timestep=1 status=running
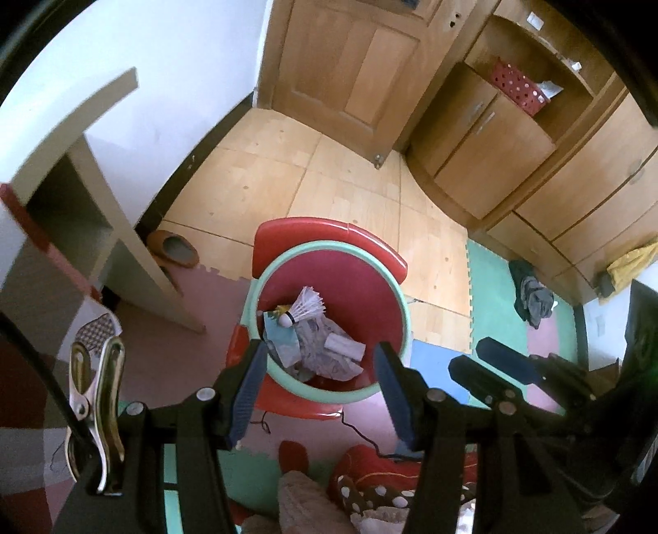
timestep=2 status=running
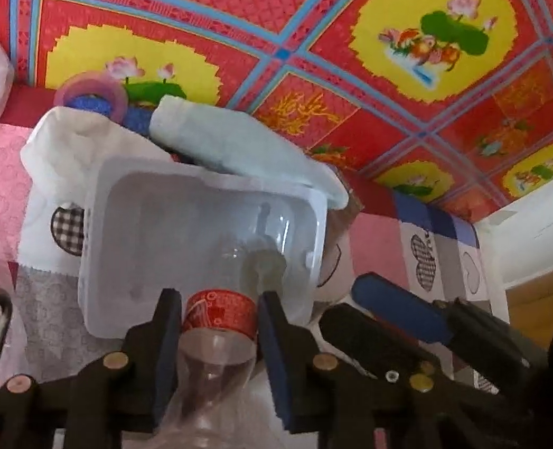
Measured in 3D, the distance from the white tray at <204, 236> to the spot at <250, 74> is 0.103 metres.
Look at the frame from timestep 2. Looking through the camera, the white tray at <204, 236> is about 0.156 metres away.
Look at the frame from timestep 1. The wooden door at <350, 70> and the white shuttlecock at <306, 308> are 1.171 metres apart.
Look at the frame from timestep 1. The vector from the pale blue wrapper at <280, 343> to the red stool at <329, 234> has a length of 0.206 metres.
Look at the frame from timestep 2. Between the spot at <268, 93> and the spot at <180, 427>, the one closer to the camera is the spot at <180, 427>.
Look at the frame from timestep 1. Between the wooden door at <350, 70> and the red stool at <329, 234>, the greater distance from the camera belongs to the wooden door.
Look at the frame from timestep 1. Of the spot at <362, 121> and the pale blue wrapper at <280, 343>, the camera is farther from the spot at <362, 121>.
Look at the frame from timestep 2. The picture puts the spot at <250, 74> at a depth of 0.182 metres.
